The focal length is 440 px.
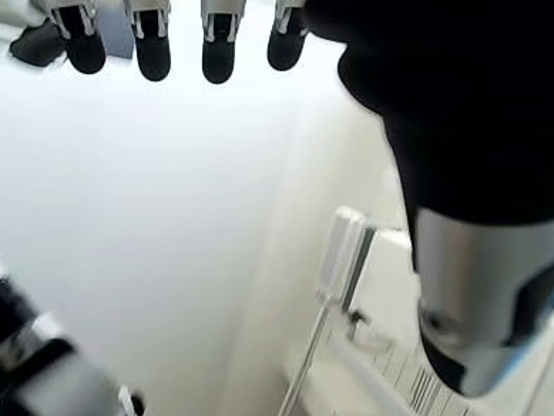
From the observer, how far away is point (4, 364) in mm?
306

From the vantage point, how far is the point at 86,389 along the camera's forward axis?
0.31m

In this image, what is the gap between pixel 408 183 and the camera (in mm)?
81

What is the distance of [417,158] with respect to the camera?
0.241 ft

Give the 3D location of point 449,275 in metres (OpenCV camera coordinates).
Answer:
(0.030, 0.012, 0.085)

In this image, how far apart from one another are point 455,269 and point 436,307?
12 millimetres

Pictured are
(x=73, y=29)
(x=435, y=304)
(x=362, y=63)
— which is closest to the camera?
(x=362, y=63)

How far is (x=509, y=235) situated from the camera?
0.07 m

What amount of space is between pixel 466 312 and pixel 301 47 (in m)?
0.12

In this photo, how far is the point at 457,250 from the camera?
0.08 metres

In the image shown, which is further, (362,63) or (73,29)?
(73,29)

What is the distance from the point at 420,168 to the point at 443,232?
0.044 ft

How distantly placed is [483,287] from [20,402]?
1.042ft

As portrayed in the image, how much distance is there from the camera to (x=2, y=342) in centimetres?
30.9

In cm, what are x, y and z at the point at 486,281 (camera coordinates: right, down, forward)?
(3.5, 1.2, 8.2)

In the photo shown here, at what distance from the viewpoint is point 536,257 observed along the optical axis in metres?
0.08

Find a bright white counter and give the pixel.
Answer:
[144, 247]

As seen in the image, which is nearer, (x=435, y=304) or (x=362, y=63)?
(x=362, y=63)
